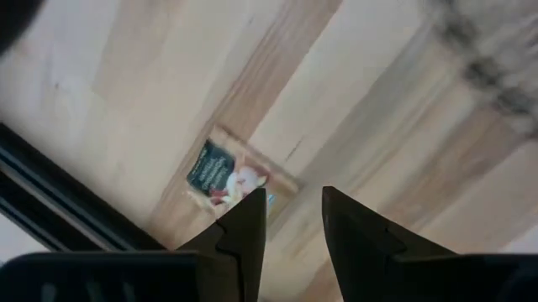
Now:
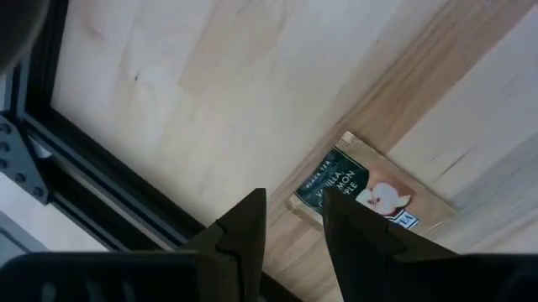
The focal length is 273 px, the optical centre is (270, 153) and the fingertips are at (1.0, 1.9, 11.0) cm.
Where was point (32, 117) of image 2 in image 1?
out of view
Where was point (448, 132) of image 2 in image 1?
[286, 123]
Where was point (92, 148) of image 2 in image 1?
[19, 145]
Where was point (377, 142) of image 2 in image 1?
[239, 133]
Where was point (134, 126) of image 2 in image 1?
[58, 126]
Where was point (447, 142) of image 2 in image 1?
[287, 131]
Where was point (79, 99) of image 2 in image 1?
[11, 104]
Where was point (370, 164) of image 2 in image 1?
[235, 151]
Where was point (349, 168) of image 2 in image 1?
[221, 154]
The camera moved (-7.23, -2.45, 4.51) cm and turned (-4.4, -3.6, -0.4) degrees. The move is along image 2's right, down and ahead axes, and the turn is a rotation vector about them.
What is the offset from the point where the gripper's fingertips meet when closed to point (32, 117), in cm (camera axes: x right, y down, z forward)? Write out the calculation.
Match in image 1: out of view, so can't triangulate
Estimated depth ≈ 20.3 cm
Right of the camera ≈ -18.0 cm
Down from the camera ≈ -2.8 cm
From the fingertips = (right, down, depth) - fingertips = (-18.0, -2.8, 20.3) - (1.0, 1.9, 11.0) = (-19.0, -4.7, 9.3) cm
Between the fingers? no
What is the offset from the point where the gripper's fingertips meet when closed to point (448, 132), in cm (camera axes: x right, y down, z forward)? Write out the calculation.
Match in image 1: (286, 123)
Lens distortion: small
With the camera's turn undone = (286, 123) rotated by (4.4, 3.6, 0.4) degrees = (304, 101)
Shift in x = 304 - 448 = -144 px
Pixels from centre = 304 - 270 = 34 px
Depth = (focal length · move right - pixels from centre · move ahead) / shift = (273 · (-7.23) - 34 · 4.51) / (-144) = (-1973.79 - 153.34) / (-144) = -2127.13 / (-144) = 14.8 cm
Right of the camera = (x - centre x) · depth / focal length = (448 - 270) · 14.8 / 273 = 9.6 cm
Down from the camera = (y - centre y) · depth / focal length = (132 - 153) · 14.8 / 273 = -1.1 cm
From the fingertips = (right, down, depth) - fingertips = (9.6, -1.1, 14.8) - (1.0, 1.9, 11.0) = (8.6, -3.0, 3.8) cm
Between the fingers? no
